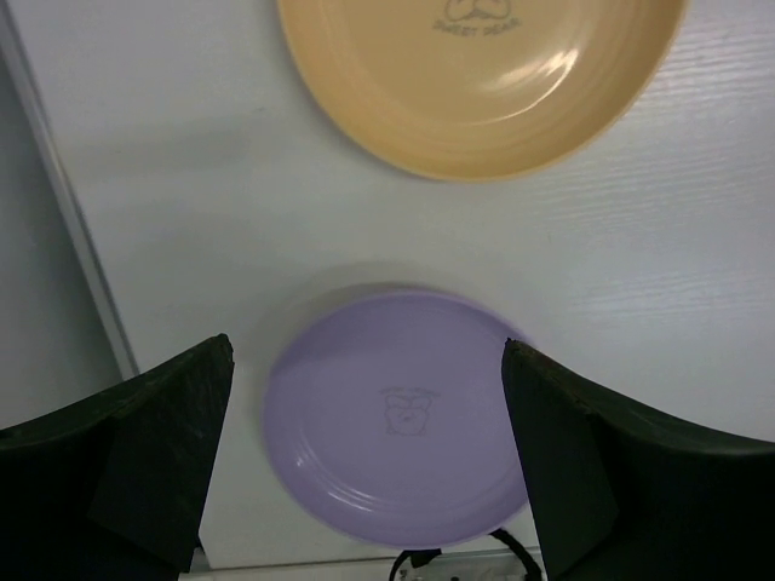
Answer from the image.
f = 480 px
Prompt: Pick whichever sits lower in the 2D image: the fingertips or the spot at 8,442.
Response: The spot at 8,442 is lower in the 2D image.

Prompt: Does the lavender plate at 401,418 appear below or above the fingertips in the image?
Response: The lavender plate at 401,418 appears below the fingertips in the image.

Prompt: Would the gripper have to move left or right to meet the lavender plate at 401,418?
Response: Should be right.

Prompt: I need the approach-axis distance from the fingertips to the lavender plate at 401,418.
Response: I'd say 64 mm.

